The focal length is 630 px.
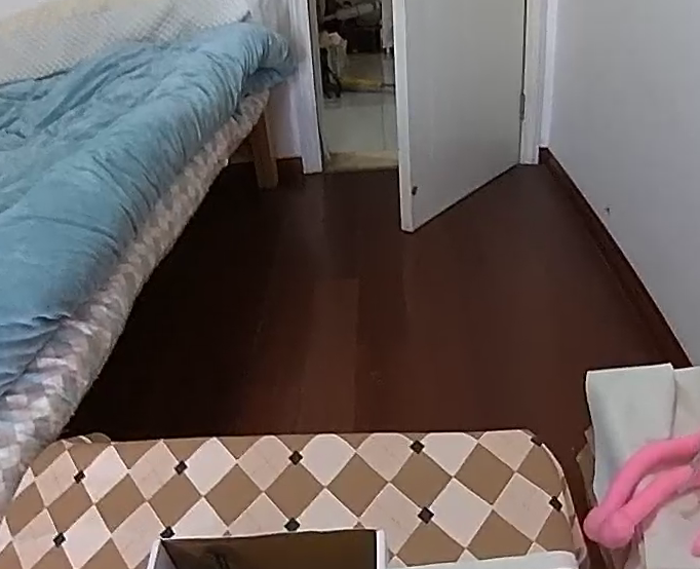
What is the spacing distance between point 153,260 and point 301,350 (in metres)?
0.505

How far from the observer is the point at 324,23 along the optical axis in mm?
4749

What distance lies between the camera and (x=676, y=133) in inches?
49.71

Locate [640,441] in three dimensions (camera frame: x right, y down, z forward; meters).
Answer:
(0.453, 0.229, 0.890)

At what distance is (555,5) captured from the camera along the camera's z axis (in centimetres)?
214.0

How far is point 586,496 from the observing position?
3.394ft

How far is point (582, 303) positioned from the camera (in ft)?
5.326

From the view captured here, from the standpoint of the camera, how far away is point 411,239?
199.4 cm

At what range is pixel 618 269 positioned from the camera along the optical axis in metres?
1.668

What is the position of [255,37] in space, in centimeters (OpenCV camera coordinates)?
(-30.4, -78.3, 186.4)

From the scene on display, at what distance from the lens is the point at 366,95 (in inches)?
145.62

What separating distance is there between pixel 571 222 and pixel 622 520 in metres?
1.497

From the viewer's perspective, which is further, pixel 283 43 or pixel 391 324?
pixel 283 43

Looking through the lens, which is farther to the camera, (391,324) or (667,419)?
(391,324)

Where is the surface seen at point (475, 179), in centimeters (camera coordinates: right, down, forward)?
(43.9, -39.2, 225.3)

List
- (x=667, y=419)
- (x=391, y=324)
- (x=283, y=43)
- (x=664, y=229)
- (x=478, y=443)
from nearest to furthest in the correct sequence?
(x=478, y=443), (x=667, y=419), (x=664, y=229), (x=391, y=324), (x=283, y=43)

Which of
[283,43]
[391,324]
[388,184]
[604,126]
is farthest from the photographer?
[388,184]

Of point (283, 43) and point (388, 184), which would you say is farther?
point (388, 184)

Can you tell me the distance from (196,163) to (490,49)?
115.5 centimetres

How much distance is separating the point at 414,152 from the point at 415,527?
1.511 metres

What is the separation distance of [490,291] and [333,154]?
1.312 meters

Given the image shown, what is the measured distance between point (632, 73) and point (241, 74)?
3.444 feet

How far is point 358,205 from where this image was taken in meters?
2.243
